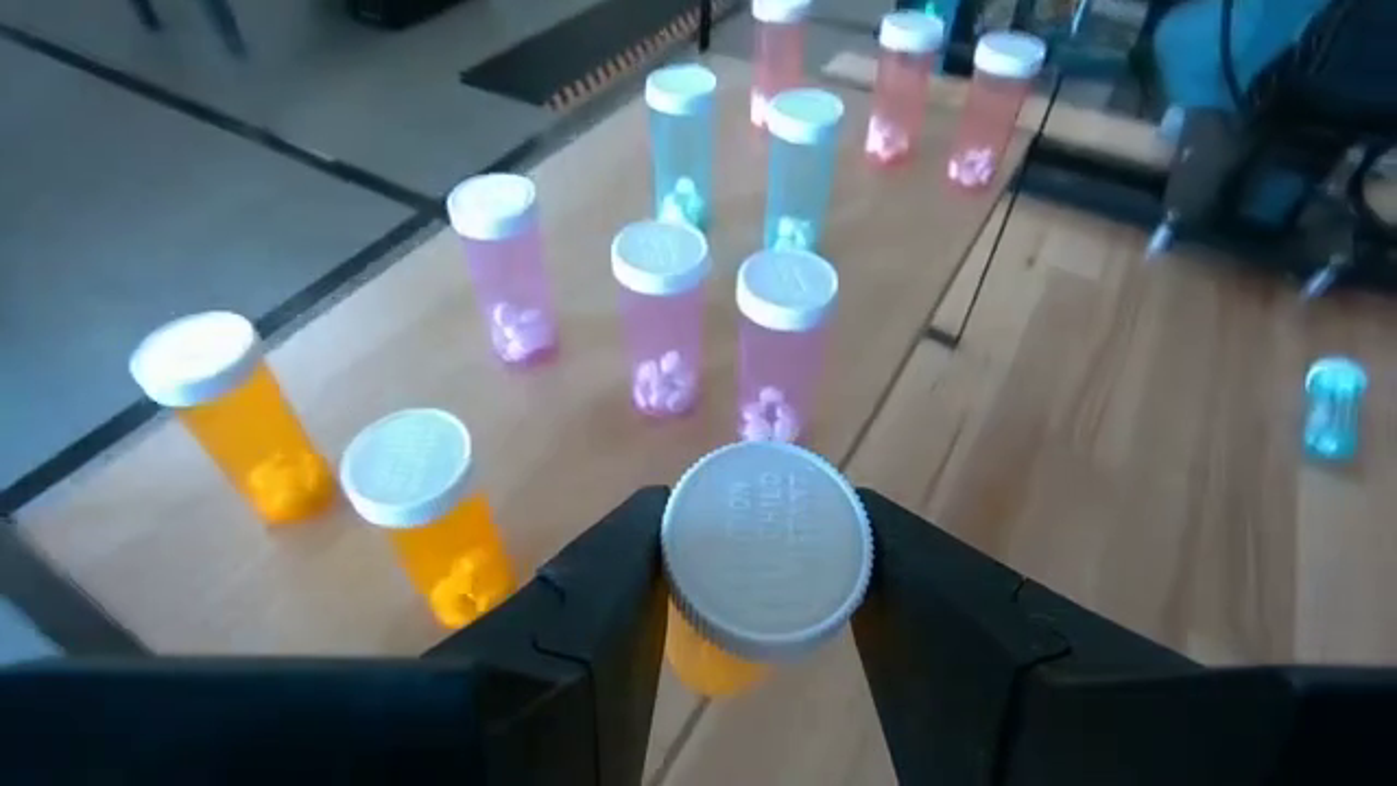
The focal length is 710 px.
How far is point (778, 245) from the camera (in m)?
0.287
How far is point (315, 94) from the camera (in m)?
2.562
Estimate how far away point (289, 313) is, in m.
1.769
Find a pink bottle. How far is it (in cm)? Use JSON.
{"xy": [662, 263], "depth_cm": 19.1}
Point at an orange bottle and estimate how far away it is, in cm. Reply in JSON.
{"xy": [201, 372], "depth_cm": 16.1}
